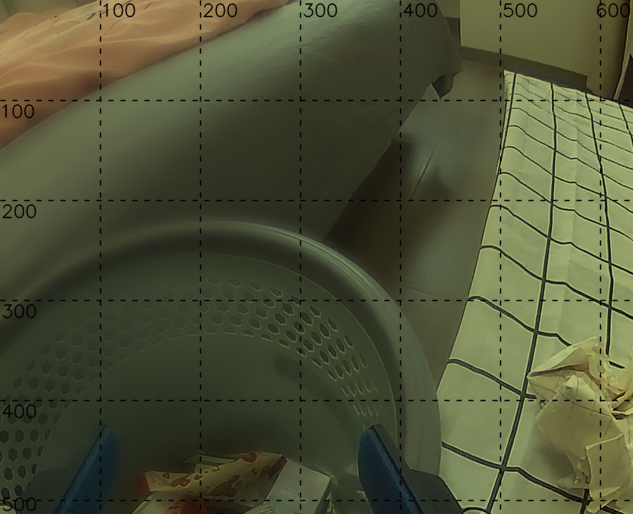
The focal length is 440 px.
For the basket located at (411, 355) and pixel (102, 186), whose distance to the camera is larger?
pixel (102, 186)
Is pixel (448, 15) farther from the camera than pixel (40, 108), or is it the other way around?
pixel (448, 15)
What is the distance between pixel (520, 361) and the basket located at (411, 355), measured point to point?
around 6.3 centimeters
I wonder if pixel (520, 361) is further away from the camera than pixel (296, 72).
no
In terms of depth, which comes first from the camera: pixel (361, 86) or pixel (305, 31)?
pixel (305, 31)
